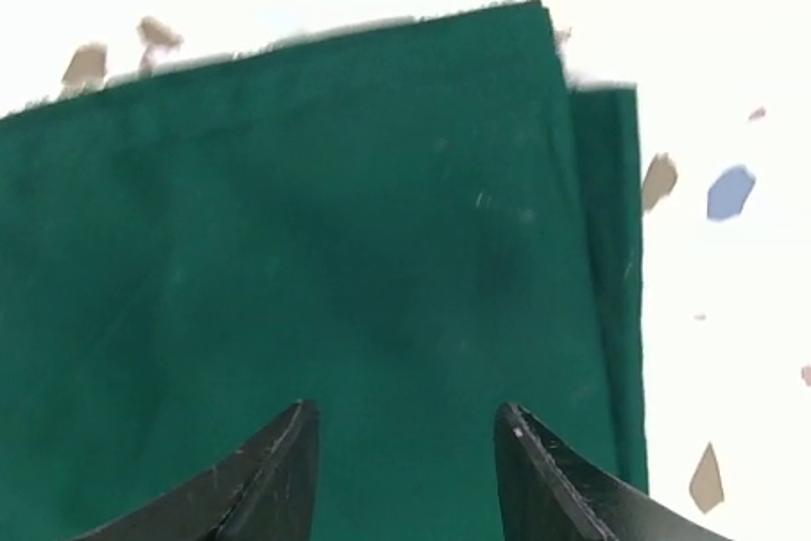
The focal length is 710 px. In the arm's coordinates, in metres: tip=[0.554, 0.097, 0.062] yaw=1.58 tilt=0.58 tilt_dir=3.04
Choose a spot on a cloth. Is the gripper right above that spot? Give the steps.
Cloth: pixel (371, 224)
Going straight down, the gripper lands at: (394, 351)
Gap right in the image ≈ -0.006 m
Gap up in the image ≈ 0.035 m
Image right, in the arm's axes = (cos(yaw), sin(yaw)) = (cos(1.58), sin(1.58)) = (-0.009, 1.000)
Image up, in the arm's axes = (-sin(yaw), cos(yaw)) = (-1.000, -0.009)
Move = gap right * image right + gap up * image up = -0.006 * (-0.009, 1.000) + 0.035 * (-1.000, -0.009) = (-0.035, -0.006) m
Goal = tip + move = (0.554, 0.097) + (-0.035, -0.006) = (0.519, 0.091) m
Length of the move = sqrt((-0.035)^2 + (-0.006)^2) = 0.036 m
Lined up (within 0.02 m)? 0.036 >= 0.02, so no
